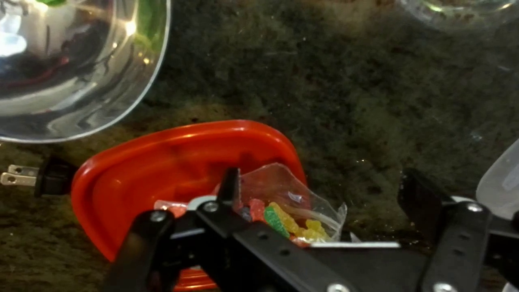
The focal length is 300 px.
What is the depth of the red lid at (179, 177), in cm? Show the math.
Actual span ~ 14.4 cm
Opposite edges: (77, 218), (284, 135)
Apparent span = sqrt((284 - 77)**2 + (218 - 135)**2) = 223 px
Depth = focal length * actual span / apparent span = 300 * 14.4 / 223 = 19.4 cm
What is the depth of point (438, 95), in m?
0.189
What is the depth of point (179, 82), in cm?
17.3
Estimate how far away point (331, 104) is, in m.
0.187
